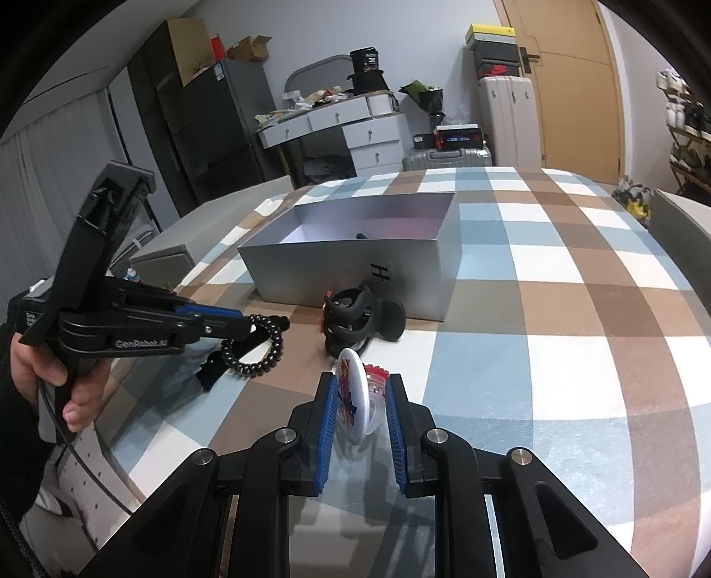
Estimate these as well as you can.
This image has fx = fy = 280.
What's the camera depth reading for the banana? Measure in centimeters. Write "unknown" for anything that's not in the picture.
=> unknown
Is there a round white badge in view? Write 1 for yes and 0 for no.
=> 1
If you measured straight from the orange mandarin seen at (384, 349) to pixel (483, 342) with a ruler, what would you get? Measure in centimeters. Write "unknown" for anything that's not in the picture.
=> unknown
